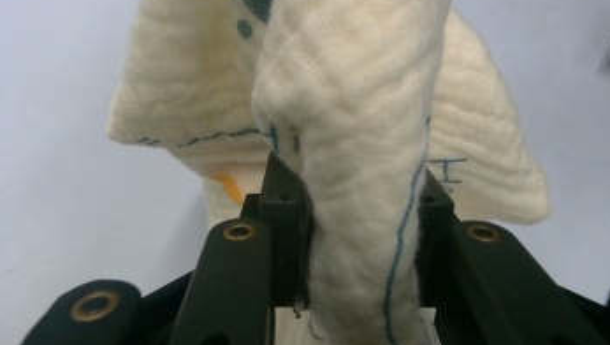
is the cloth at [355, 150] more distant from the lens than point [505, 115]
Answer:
No
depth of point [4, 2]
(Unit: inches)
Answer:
That's 8.1 inches.
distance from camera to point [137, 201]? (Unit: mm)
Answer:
Estimated at 177 millimeters.
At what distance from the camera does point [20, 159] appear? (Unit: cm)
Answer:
It's roughly 18.0 centimeters from the lens.
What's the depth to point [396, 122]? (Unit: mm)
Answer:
Around 71 millimeters.
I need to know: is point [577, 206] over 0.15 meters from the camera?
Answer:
Yes
